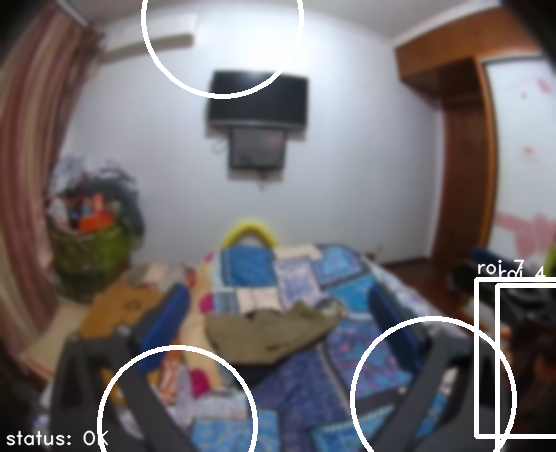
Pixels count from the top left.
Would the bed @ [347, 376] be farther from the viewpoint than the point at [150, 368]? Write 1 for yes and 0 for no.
1
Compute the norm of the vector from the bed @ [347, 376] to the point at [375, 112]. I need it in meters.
2.0 m
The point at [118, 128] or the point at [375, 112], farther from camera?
the point at [375, 112]
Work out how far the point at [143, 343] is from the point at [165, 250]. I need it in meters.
1.7 m
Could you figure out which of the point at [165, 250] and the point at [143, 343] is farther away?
the point at [165, 250]
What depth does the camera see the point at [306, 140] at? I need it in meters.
1.6 m
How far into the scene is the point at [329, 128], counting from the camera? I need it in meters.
1.6 m
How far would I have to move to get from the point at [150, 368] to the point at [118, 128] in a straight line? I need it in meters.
1.9 m
